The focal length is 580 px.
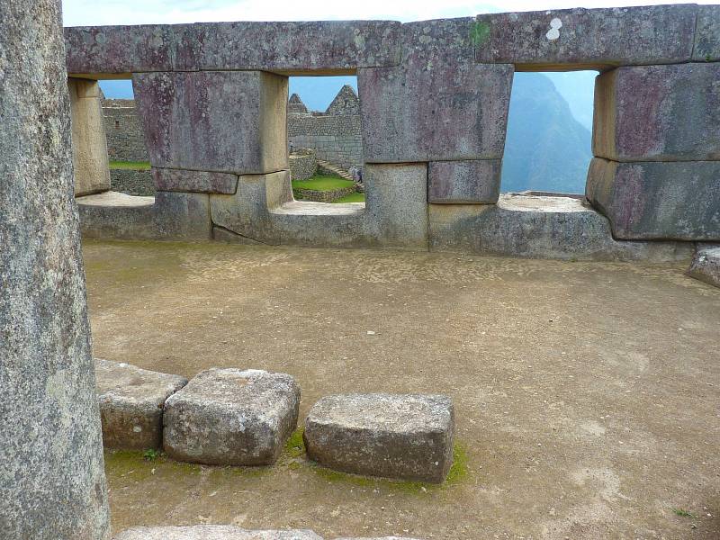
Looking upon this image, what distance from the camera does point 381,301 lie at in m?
4.87

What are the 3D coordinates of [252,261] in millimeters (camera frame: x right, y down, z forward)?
(-1121, -89, 6082)

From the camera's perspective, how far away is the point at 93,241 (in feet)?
23.1

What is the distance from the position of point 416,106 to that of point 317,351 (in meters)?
3.19

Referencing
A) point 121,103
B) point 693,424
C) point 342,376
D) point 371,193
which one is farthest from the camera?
point 121,103

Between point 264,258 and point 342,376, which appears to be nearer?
point 342,376

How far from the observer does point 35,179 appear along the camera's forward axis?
1.36m

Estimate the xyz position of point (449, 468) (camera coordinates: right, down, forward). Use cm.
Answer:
(39, 87, 256)

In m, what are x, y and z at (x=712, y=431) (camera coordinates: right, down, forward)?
(1.73, 0.79, 2.87)

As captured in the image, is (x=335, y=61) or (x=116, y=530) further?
(x=335, y=61)

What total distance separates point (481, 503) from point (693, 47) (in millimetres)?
4862

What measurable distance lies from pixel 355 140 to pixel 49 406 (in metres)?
22.2

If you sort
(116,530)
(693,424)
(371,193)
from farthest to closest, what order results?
(371,193)
(693,424)
(116,530)

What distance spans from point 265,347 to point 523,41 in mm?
3866

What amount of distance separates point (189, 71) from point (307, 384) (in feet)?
14.2

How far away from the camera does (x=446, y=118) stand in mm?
5957

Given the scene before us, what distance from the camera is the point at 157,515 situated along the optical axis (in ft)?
7.57

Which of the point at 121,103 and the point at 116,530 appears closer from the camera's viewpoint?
the point at 116,530

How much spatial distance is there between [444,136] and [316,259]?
1.84 m

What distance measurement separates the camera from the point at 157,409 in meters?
2.71

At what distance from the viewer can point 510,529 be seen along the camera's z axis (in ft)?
7.23

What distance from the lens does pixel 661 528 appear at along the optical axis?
2.21 meters

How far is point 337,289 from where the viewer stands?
5.19m
